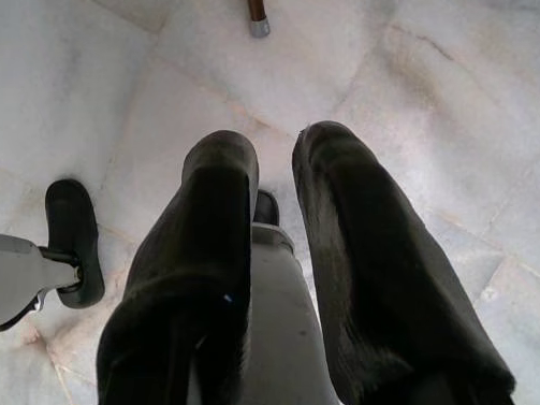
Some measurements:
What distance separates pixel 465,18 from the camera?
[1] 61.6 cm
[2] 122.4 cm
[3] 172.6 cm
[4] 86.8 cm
1
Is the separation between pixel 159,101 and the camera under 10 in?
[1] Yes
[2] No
2
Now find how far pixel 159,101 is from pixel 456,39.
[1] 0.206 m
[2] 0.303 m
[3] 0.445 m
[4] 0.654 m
3
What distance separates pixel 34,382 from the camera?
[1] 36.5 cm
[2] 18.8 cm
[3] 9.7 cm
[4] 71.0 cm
4
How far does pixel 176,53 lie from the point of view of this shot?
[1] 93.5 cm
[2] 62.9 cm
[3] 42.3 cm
2
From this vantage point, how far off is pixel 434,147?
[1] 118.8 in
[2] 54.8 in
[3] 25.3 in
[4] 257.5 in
3
